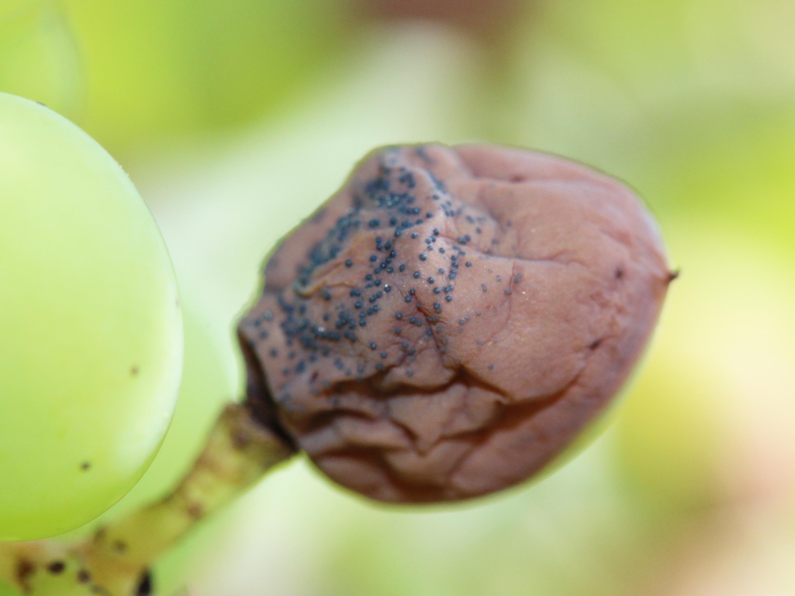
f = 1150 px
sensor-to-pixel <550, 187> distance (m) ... 0.035
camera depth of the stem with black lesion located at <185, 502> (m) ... 0.036
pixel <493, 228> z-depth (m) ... 0.035
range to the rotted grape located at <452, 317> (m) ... 0.033
